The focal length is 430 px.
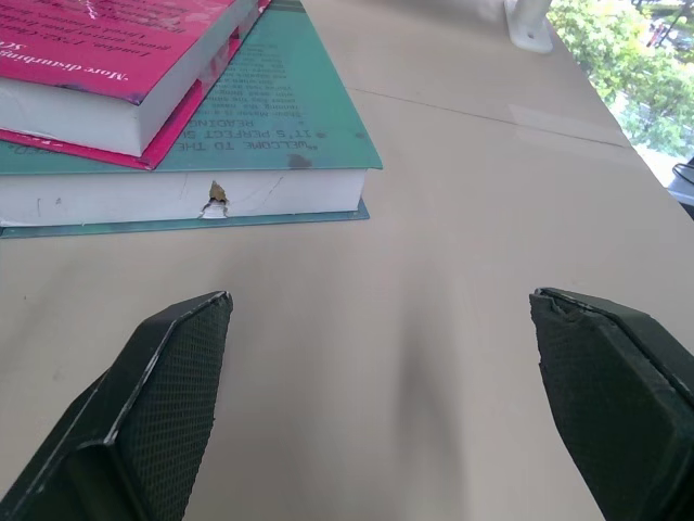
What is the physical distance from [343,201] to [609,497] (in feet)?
0.51

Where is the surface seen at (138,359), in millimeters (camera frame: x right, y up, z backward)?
(-32, -16, -67)

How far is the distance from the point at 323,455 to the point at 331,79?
19.9 centimetres

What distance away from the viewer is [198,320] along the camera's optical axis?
8.2cm

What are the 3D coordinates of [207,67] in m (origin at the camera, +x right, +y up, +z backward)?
(-0.067, 0.097, -0.214)

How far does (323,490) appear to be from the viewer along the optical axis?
12.7 cm

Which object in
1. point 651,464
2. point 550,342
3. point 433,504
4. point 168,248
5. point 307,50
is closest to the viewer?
point 651,464

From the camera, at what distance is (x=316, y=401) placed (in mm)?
143

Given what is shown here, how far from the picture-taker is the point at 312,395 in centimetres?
14.4

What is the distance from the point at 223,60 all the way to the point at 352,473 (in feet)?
0.69

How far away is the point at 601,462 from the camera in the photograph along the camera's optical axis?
7.2 cm

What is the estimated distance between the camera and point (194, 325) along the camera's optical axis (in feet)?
0.27

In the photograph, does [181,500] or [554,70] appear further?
[554,70]

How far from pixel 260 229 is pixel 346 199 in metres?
0.04

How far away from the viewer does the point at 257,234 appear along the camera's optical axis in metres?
0.19

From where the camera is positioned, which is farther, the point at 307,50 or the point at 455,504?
the point at 307,50

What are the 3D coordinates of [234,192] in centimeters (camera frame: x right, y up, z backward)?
(-4.5, 2.9, -18.2)

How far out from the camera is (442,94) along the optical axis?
0.32 m

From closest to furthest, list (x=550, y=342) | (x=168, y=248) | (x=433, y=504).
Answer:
(x=550, y=342)
(x=433, y=504)
(x=168, y=248)

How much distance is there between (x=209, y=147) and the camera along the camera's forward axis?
17.7cm

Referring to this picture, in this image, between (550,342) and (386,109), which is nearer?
(550,342)

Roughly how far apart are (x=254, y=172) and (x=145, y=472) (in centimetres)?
13.2

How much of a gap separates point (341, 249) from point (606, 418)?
5.35 inches
